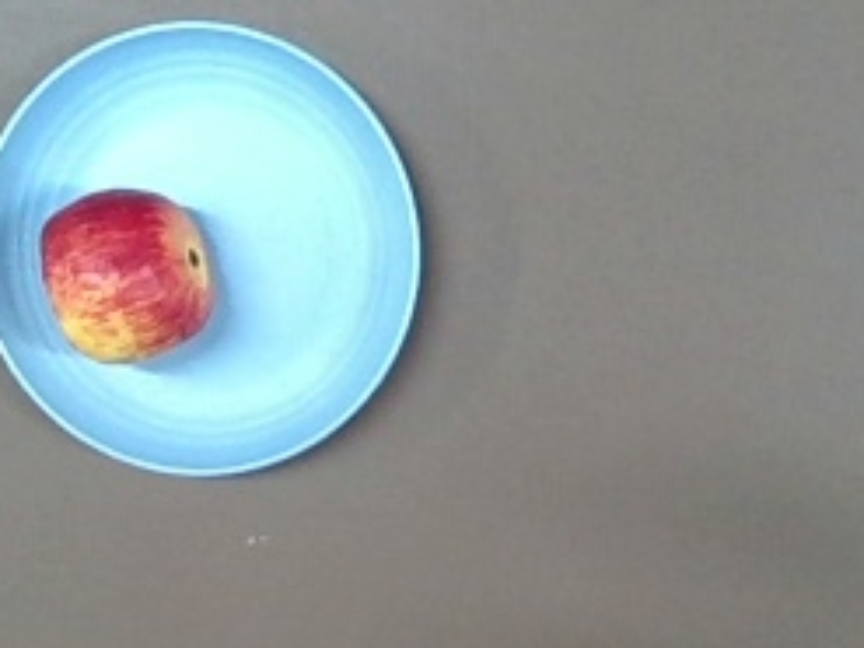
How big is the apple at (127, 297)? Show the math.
Real span ≈ 7.1 cm
Edge pixels: (127, 190), (127, 362)
Apparent span = 362 − 190 = 172 px
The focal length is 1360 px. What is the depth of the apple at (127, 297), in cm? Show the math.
Distance from the camera = focal length × real span ÷ apparent span = 1360 × 7.1 ÷ 172 = 56.1 cm
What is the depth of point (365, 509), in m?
0.64
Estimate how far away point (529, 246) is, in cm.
62.2
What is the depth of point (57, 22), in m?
0.61
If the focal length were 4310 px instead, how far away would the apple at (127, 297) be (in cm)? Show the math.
Distance from the camera = focal length × real span ÷ apparent span = 4310 × 7.1 ÷ 172 = 177.9 cm
